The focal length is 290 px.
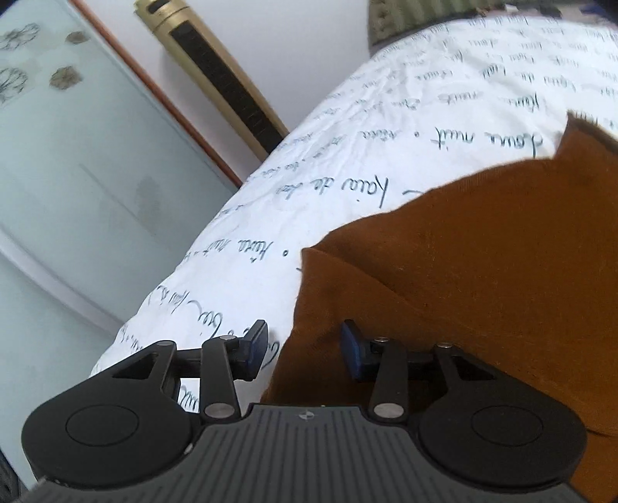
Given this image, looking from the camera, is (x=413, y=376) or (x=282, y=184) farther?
(x=282, y=184)

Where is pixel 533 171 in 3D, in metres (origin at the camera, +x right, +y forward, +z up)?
(0.157, 0.146, 0.061)

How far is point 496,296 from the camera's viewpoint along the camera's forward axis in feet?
0.404

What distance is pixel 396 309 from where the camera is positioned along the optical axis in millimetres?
139

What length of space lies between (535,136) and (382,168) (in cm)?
14.3

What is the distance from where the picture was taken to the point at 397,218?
179 millimetres

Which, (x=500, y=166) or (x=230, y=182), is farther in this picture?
(x=230, y=182)

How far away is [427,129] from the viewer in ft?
0.755

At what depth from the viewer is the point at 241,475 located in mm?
38

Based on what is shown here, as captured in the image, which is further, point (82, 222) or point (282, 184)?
point (82, 222)

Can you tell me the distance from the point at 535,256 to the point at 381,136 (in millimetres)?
186

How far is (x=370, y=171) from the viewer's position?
23.5 centimetres

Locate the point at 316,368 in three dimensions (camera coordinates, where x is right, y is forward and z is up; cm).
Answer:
(0.4, 12.7, -5.0)

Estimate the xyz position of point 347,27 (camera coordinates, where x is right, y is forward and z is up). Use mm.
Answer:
(137, 731, 789)

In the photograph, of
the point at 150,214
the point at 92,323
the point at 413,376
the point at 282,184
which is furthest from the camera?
the point at 150,214

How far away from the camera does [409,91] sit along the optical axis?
287mm

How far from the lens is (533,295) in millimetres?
112

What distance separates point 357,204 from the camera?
221mm

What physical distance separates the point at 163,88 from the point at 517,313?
119.2 cm

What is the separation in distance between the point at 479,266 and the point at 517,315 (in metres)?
0.035

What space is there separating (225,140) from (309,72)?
1.367 ft

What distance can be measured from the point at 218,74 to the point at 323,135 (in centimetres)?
53.3

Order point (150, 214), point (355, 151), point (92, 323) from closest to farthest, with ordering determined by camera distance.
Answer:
1. point (355, 151)
2. point (92, 323)
3. point (150, 214)
